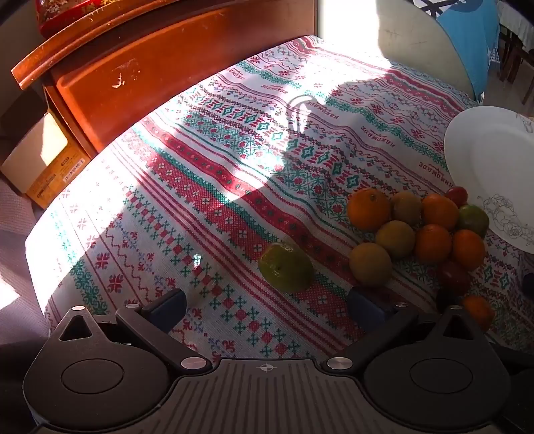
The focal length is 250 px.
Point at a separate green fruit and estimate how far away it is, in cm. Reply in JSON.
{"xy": [284, 265], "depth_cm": 14.2}
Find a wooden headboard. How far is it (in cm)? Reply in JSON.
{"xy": [117, 63], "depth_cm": 18.9}
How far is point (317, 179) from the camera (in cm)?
19.2
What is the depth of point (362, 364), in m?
0.060
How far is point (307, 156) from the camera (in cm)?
21.2
